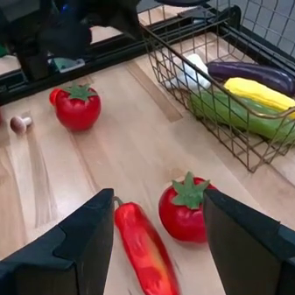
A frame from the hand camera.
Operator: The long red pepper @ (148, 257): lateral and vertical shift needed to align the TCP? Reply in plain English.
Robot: Roughly 0.001 meters left and 0.134 meters down.
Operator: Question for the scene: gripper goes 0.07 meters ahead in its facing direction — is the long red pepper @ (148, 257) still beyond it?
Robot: yes
